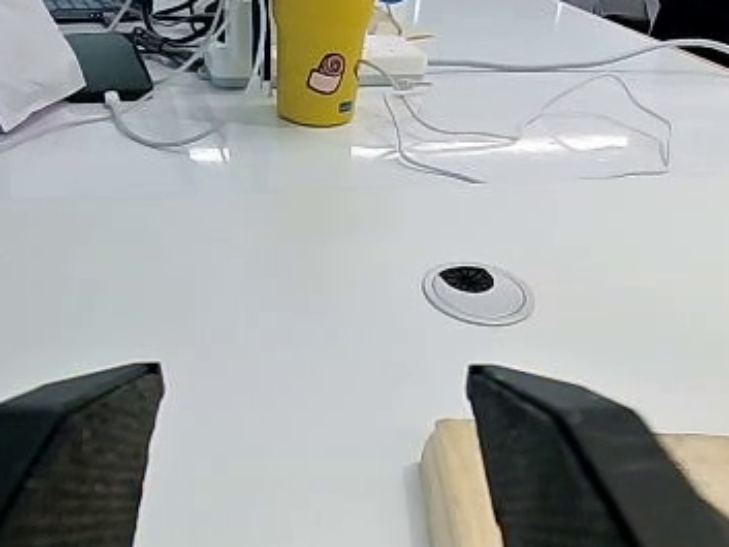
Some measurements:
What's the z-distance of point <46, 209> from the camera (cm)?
37.8 centimetres.
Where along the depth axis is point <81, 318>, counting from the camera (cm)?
29.0 centimetres.
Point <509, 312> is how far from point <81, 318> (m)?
0.214 metres.
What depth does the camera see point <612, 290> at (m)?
0.365 metres.
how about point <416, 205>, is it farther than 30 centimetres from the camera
Yes.
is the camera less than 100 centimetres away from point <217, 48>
Yes.
